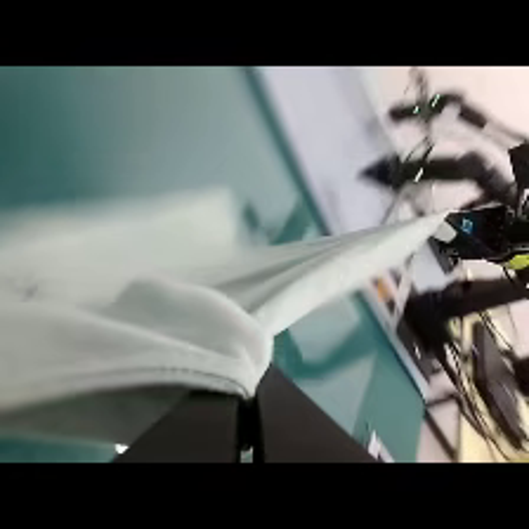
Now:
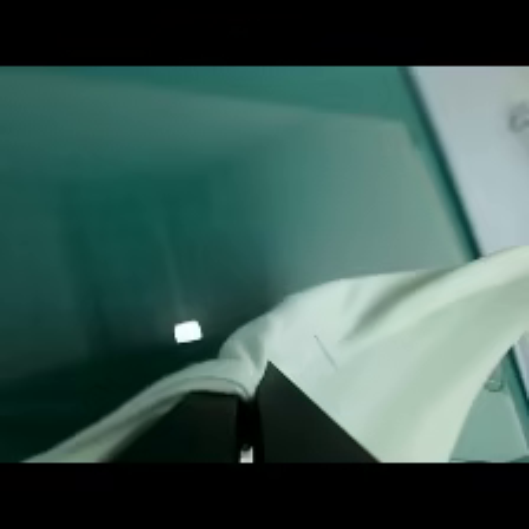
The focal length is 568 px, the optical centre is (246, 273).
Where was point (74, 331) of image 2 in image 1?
out of view
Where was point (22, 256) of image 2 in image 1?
out of view
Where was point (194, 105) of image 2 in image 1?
out of view
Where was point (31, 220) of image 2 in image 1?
out of view
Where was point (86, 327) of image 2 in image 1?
out of view
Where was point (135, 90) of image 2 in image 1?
out of view
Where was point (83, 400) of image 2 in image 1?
out of view
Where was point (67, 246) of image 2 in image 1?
out of view
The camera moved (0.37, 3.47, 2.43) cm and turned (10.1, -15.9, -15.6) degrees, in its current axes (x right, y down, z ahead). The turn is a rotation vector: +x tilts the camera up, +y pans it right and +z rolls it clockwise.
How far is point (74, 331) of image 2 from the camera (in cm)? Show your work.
In image 1: out of view, so can't triangulate
Depth ~ 44.2 cm
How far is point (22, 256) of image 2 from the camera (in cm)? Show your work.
In image 1: out of view, so can't triangulate
Depth ~ 42.8 cm
